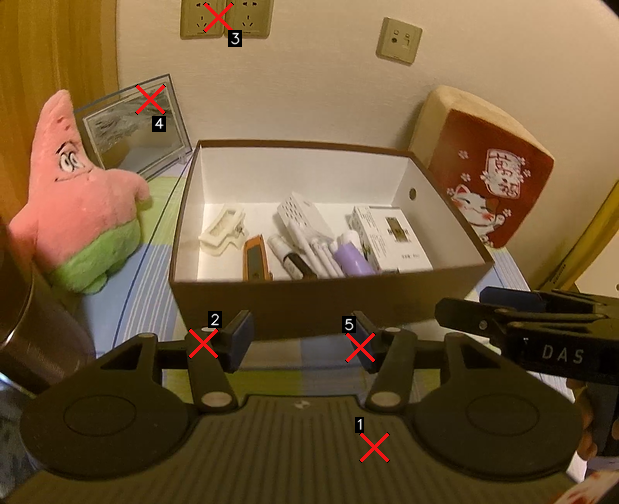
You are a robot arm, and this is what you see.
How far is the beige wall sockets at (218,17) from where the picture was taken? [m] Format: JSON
{"answer_m": 0.383}
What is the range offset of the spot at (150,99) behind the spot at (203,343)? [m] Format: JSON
{"answer_m": 0.329}
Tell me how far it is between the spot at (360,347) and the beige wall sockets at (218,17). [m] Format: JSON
{"answer_m": 0.555}
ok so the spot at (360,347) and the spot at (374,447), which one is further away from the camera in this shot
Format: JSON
{"answer": "spot at (360,347)"}
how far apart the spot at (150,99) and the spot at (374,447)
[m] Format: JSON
{"answer_m": 0.560}
